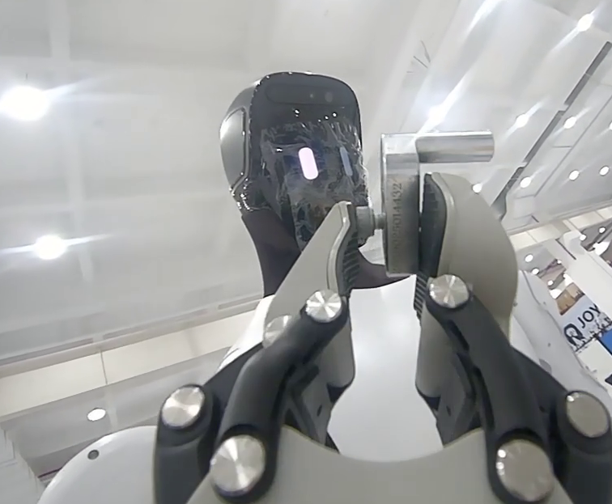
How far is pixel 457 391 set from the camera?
82 millimetres

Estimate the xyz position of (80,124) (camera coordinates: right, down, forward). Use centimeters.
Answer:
(-182.9, -106.0, 332.9)

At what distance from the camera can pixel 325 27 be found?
3293mm

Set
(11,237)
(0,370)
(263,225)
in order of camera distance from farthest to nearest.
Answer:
(0,370)
(11,237)
(263,225)

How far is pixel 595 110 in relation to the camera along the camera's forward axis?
5.035 metres

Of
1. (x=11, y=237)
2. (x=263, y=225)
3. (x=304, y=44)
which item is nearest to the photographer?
(x=263, y=225)

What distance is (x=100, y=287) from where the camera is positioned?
14.775 ft

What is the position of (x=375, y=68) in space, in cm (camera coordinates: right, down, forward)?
(73.2, -188.8, 370.0)

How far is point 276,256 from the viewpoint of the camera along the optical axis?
455mm

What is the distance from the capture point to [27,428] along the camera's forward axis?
446.8cm

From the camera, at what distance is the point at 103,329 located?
16.070 feet

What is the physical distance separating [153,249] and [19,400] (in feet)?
6.269

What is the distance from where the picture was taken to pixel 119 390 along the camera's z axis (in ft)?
15.202

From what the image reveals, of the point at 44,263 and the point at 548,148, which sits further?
the point at 548,148

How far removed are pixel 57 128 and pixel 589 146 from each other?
7301 mm

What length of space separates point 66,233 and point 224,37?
93.31 inches

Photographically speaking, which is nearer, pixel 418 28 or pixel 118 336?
pixel 418 28

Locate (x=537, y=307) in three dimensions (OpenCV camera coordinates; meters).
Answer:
(0.305, 0.074, 0.470)

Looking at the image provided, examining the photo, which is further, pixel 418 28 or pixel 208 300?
pixel 208 300

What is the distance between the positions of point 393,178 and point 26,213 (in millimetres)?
4364

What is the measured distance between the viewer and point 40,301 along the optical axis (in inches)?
172.20

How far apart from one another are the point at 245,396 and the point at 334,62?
3.950 meters

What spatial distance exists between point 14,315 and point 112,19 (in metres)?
3.162
